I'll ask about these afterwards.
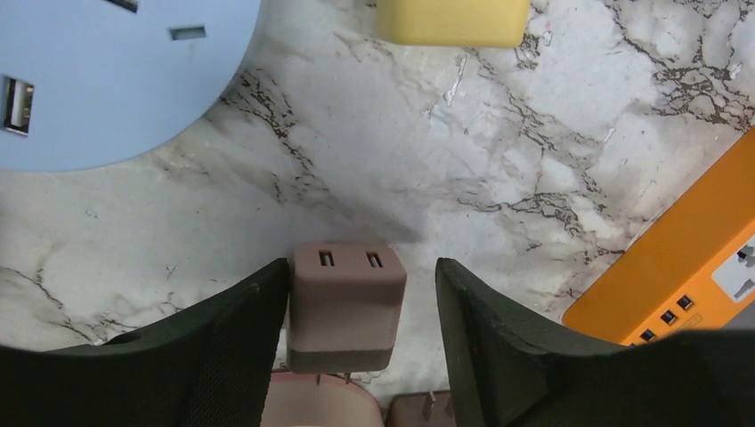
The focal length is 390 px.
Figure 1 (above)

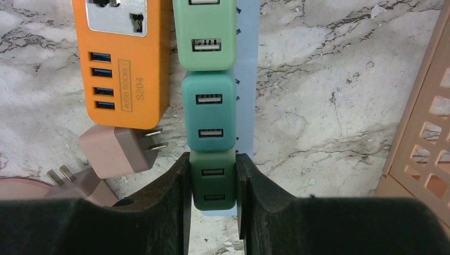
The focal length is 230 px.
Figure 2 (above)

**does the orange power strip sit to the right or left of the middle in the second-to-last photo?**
right

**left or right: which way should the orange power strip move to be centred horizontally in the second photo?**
right

